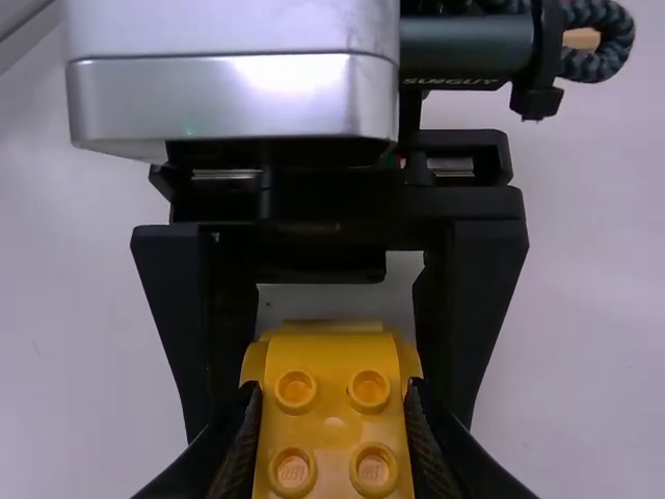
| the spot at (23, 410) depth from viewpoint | 14.5 cm |
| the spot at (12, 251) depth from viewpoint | 19.1 cm |
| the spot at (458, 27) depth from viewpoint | 6.3 cm |
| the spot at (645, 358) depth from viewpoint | 15.6 cm |
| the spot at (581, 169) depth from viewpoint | 22.7 cm |
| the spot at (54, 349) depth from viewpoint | 15.9 cm |
